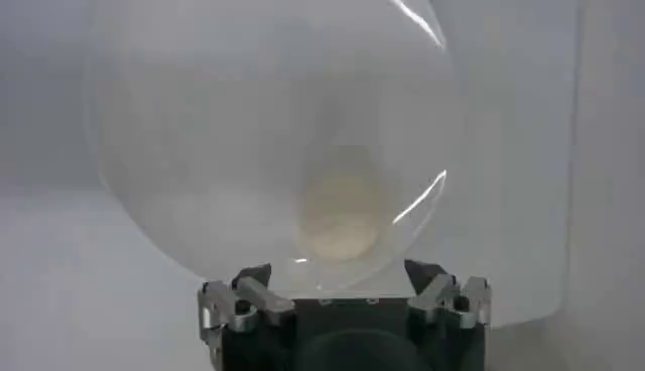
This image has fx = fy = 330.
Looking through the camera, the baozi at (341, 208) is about 30.9 centimetres away.
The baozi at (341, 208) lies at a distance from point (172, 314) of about 17.1 centimetres.
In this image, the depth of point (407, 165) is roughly 32.6 centimetres.
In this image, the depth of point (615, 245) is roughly 35.5 centimetres.
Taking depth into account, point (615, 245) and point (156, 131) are 47.3 centimetres apart.
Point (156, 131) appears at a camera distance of 25.7 centimetres.
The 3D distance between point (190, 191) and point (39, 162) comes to 10.8 centimetres.
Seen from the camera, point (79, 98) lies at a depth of 24.6 centimetres.
